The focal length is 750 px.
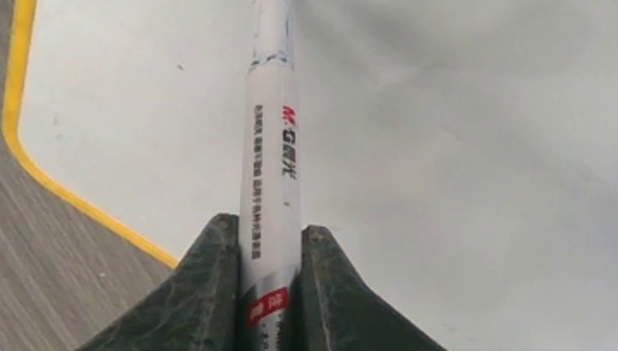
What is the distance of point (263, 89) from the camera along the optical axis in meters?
0.138

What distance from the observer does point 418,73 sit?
16.6 centimetres

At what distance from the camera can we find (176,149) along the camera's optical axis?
0.239m

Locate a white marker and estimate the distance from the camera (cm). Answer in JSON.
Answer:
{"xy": [271, 125], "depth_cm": 13.3}

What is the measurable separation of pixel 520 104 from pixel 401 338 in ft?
0.277

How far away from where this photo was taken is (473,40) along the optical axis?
0.497 feet

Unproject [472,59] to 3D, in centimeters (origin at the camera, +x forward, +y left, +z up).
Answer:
(15.6, -3.4, 2.4)

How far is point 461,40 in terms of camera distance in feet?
0.503

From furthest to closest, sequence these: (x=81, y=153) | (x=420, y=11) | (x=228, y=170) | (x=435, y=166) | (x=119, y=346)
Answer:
1. (x=81, y=153)
2. (x=228, y=170)
3. (x=435, y=166)
4. (x=420, y=11)
5. (x=119, y=346)

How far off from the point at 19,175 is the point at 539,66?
0.231m

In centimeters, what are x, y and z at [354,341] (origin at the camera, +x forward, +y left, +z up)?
(8.9, -0.5, -1.9)

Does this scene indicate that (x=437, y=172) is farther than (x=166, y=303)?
Yes

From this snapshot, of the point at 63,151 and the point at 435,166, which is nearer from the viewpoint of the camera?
the point at 435,166

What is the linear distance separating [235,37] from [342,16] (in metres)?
0.034

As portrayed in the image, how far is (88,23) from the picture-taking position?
0.207 meters

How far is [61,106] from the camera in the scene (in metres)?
0.253

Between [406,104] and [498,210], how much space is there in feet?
0.124

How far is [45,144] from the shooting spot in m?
0.279
